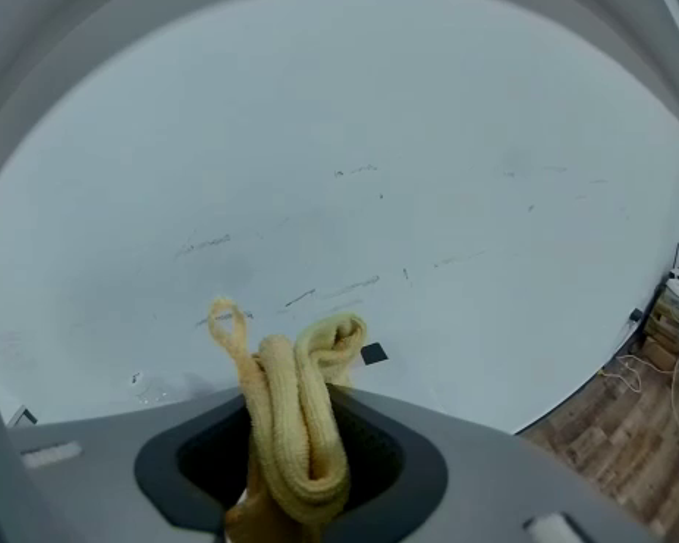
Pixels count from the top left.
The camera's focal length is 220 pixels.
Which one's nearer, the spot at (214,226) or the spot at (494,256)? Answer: The spot at (214,226).
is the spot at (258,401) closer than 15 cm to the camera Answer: Yep.
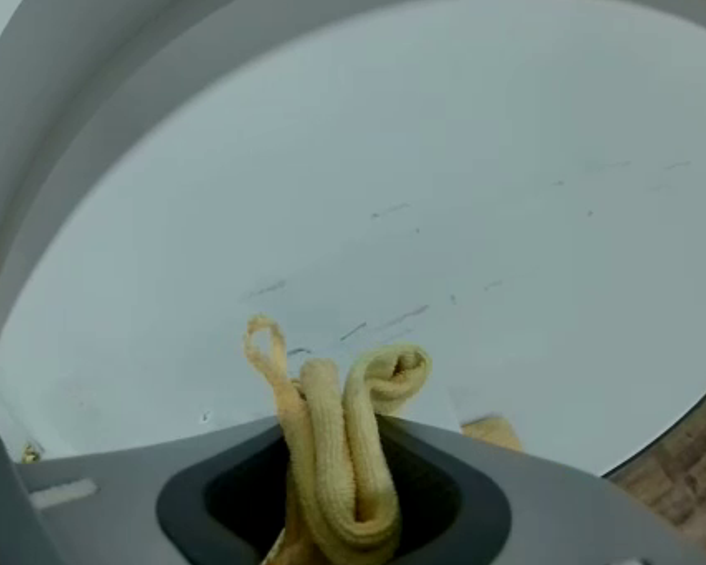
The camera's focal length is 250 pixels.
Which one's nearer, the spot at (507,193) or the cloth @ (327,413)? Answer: The cloth @ (327,413).
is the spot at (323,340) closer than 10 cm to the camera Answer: Nope.
